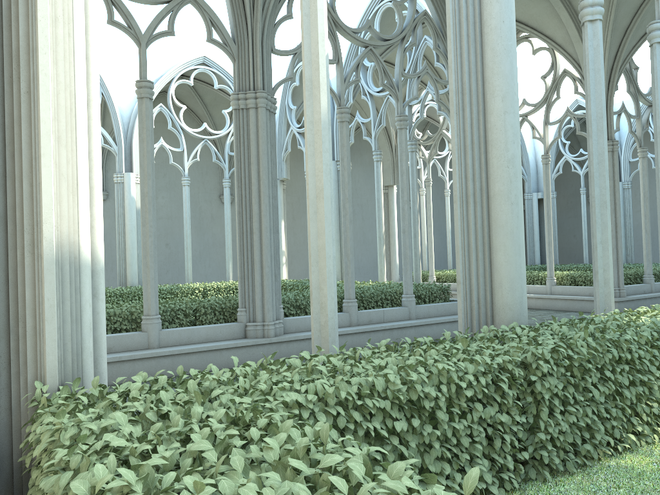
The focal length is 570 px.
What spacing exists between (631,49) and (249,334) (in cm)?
1151

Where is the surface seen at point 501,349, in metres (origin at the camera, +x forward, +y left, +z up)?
(3.77, -1.13, -0.67)

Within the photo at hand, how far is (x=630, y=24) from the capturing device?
43.1ft

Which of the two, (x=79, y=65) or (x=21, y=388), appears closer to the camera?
(x=21, y=388)

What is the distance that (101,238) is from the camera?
3.22 meters

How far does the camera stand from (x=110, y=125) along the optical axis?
1937cm

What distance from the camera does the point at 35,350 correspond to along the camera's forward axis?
2819 millimetres

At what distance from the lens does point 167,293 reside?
15.5 meters

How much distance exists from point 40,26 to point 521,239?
3.64m

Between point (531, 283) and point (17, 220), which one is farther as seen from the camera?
point (531, 283)

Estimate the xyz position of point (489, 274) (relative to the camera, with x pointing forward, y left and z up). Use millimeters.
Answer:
(4702, -1312, -220)

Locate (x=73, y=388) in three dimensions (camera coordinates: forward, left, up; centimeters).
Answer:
(280, 125, -69)

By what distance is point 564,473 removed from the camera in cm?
368

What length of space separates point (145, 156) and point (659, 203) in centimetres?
650

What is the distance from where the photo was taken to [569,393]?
394 cm

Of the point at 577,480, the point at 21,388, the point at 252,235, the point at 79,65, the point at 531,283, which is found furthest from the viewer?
the point at 531,283

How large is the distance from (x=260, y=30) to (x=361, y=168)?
55.6 feet

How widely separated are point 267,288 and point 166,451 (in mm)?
6784

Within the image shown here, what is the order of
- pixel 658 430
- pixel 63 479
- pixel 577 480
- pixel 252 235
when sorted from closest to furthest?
pixel 63 479 → pixel 577 480 → pixel 658 430 → pixel 252 235

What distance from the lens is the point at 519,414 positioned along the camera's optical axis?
11.3 ft

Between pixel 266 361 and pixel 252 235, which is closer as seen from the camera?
pixel 266 361

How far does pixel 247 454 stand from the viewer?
1.85 metres

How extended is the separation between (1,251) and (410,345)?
2547 mm
